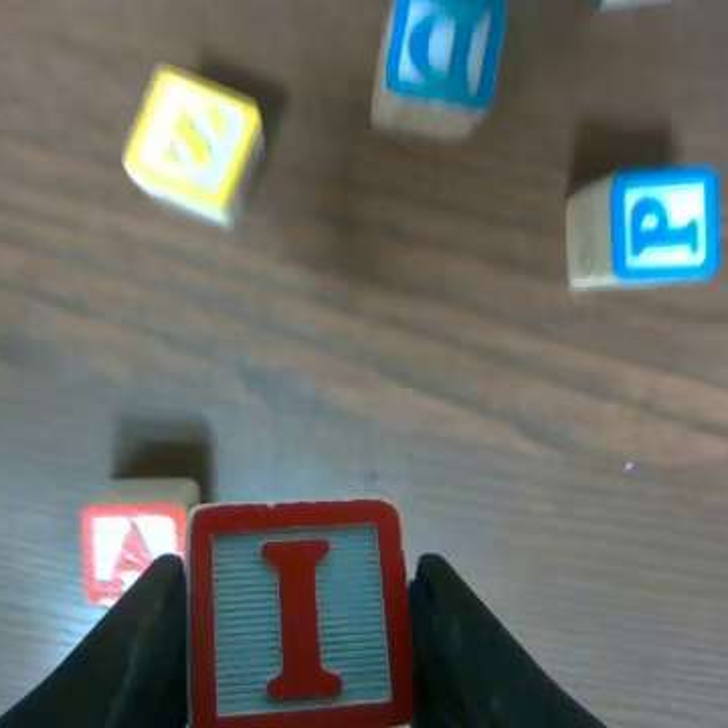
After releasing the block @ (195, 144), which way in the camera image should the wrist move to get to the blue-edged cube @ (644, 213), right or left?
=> right
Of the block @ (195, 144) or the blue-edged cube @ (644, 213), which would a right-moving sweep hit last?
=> the blue-edged cube
